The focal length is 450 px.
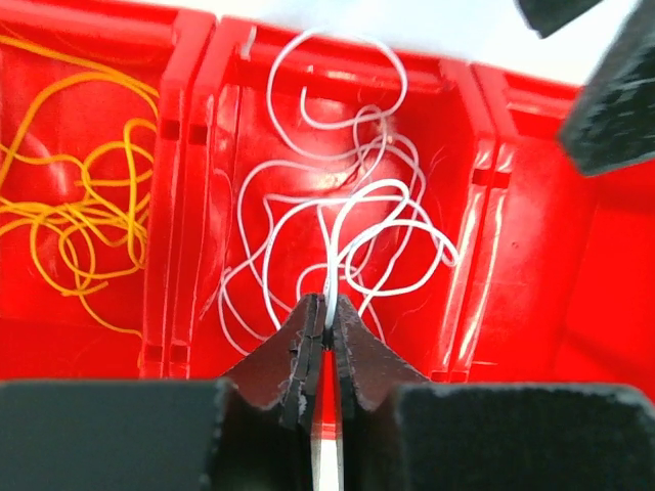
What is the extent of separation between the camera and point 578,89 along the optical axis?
224mm

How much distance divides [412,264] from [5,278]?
21.7 centimetres

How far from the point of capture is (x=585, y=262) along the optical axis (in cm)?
27.0

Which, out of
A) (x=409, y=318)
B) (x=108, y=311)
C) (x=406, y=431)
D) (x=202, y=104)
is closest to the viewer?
(x=406, y=431)

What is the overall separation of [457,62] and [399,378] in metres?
0.181

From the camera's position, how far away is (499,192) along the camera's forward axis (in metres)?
0.181

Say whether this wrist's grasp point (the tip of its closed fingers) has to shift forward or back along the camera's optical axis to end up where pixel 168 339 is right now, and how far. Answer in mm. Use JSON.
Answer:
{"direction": "forward", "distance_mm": 30}

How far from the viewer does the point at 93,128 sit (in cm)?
23.1

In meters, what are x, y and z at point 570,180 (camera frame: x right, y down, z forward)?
(0.146, -0.039, 0.263)

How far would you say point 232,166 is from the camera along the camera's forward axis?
0.237m

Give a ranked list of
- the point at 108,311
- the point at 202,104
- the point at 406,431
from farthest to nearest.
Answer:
the point at 108,311 > the point at 202,104 > the point at 406,431

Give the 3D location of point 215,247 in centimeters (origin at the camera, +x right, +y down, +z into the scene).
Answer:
(-5.2, 0.1, 20.6)

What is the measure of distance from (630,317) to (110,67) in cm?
30.2

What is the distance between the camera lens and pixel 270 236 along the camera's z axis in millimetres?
250

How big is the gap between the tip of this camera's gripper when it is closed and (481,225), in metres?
0.076

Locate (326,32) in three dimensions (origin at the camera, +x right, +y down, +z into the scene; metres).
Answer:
(0.000, -0.113, 0.234)

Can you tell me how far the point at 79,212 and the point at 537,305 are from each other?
272 mm

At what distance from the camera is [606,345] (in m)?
0.249

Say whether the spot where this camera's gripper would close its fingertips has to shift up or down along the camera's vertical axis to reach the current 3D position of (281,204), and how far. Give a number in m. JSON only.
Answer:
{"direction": "up", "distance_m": 0.043}

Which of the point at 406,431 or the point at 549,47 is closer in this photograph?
the point at 406,431

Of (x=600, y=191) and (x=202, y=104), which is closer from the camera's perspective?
(x=202, y=104)

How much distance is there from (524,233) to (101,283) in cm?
24.5

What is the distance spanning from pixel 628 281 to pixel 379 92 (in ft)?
0.559

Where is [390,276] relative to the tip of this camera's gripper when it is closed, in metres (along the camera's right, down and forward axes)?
(0.036, -0.002, 0.107)

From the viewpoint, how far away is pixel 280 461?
0.171 feet

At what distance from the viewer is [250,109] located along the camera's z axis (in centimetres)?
23.4

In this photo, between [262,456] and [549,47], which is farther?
[549,47]
